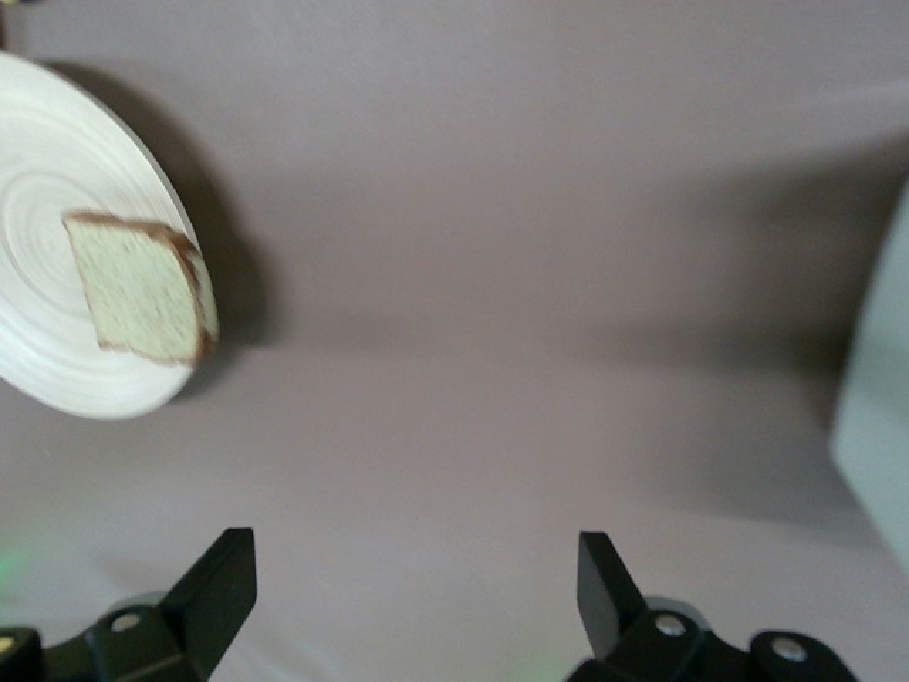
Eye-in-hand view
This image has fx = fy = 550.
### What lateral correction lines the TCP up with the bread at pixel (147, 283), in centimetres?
left: 22.0 centimetres

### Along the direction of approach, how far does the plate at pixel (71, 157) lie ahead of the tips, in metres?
approx. 0.275 metres

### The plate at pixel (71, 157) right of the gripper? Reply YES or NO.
NO

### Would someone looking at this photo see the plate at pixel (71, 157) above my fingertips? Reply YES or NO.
YES

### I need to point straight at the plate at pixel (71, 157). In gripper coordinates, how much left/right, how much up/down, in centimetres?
left: 28.1 centimetres and up: 17.1 centimetres

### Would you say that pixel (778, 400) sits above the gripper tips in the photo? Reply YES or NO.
YES

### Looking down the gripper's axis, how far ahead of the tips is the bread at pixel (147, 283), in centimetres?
approx. 25.8 centimetres

